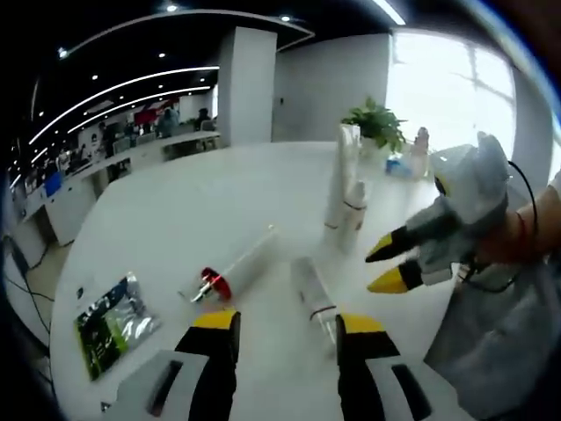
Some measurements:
### Pixel (368, 113) or pixel (288, 135), which one's closer?
pixel (368, 113)

### How far do you reckon pixel (149, 343) is from pixel (368, 113)? In millimeters, please.
approx. 1151 mm

### camera distance: pixel (228, 160) less than pixel (284, 133)?
yep

### Quick one: depth of pixel (149, 343)? In millimeters, please.
approx. 131 mm

